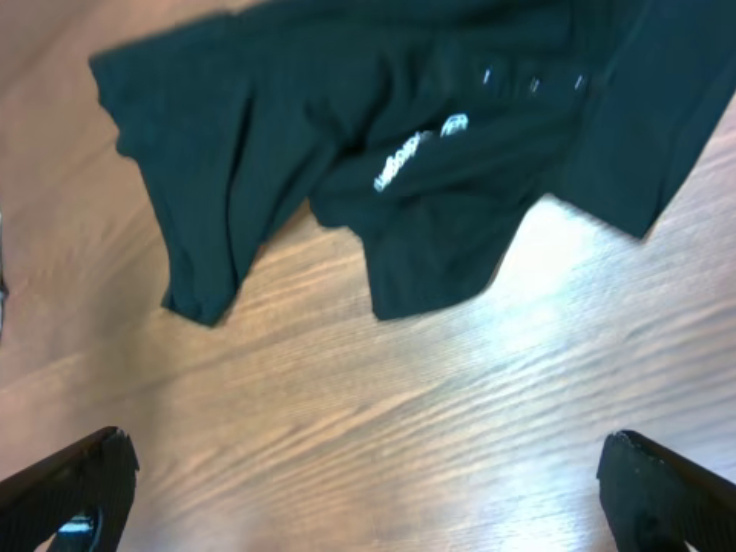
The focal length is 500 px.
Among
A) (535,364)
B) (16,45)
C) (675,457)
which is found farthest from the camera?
(16,45)

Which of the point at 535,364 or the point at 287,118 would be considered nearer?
the point at 535,364

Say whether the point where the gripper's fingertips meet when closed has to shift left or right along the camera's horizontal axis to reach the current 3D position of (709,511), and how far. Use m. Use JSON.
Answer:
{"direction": "right", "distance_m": 0.046}

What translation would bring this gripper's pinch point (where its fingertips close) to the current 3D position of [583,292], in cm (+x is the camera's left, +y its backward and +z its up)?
(-15.9, -27.2, 2.3)

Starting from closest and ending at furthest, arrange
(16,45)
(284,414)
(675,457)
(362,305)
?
(675,457)
(362,305)
(284,414)
(16,45)

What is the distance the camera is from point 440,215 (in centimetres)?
39.0

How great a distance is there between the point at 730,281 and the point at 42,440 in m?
0.791

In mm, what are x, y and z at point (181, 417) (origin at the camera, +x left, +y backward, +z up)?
(207, -550, -157)

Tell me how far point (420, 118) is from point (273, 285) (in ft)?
0.696

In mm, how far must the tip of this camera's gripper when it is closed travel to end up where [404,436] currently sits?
357

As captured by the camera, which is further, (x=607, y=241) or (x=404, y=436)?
(x=404, y=436)

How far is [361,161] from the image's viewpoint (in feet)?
1.333

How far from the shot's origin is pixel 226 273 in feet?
1.622

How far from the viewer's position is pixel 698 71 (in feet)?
1.058

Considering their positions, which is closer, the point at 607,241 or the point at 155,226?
the point at 607,241

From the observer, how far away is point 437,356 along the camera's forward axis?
0.419m

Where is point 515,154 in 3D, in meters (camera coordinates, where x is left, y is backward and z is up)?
(-0.109, -0.364, 0.090)

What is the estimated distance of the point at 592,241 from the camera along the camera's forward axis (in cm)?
36.2

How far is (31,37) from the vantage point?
1.971ft

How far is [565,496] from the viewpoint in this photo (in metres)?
0.378

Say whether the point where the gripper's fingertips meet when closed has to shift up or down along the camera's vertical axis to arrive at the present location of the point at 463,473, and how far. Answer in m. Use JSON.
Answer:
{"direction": "down", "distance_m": 0.129}

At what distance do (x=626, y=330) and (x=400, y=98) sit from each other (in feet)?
0.806

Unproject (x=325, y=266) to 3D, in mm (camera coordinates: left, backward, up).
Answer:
(39, -461, 9)

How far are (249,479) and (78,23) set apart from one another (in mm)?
572

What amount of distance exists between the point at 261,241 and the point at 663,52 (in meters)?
0.351

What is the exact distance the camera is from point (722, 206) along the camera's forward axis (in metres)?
0.327

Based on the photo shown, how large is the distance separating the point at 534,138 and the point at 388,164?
11.1 cm
